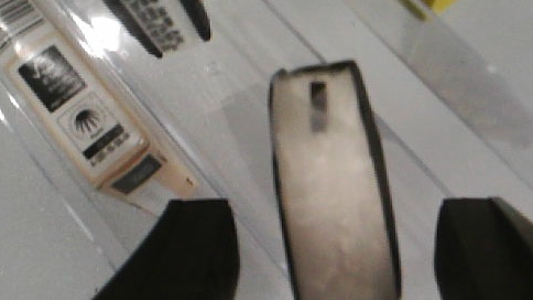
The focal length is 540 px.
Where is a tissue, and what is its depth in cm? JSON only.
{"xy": [333, 185], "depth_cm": 11.9}
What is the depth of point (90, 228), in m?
0.260
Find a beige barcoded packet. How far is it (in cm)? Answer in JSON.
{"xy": [69, 90], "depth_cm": 18.9}
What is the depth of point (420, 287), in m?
0.256
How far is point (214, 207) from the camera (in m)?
0.105
